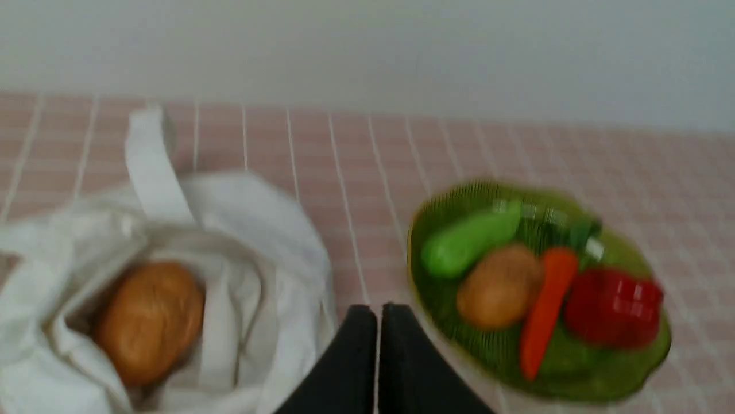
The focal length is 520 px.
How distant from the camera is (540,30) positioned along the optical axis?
54.9 cm

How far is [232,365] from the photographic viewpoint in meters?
0.360

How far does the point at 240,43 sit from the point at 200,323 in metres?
0.273

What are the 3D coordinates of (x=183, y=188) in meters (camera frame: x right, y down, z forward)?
(-0.123, -0.016, 0.343)

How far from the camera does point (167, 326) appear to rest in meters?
0.335

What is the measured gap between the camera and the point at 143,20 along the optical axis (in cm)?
46.2

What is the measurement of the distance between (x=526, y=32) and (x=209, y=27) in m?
0.320

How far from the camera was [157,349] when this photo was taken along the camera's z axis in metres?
0.327

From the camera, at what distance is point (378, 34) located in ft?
1.690

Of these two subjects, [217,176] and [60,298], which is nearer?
[60,298]

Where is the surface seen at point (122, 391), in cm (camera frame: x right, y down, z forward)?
(-13.8, 9.9, 29.0)

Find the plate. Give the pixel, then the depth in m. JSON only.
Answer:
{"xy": [603, 379], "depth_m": 0.433}

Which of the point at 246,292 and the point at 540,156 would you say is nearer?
the point at 246,292

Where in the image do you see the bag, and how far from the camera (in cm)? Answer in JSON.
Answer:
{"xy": [270, 230], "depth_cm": 33.5}

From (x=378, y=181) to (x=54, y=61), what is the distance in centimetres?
32.5

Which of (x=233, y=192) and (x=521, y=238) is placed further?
(x=521, y=238)

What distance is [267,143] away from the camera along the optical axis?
54.4cm

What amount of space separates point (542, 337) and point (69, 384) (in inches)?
12.97

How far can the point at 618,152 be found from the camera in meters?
0.700
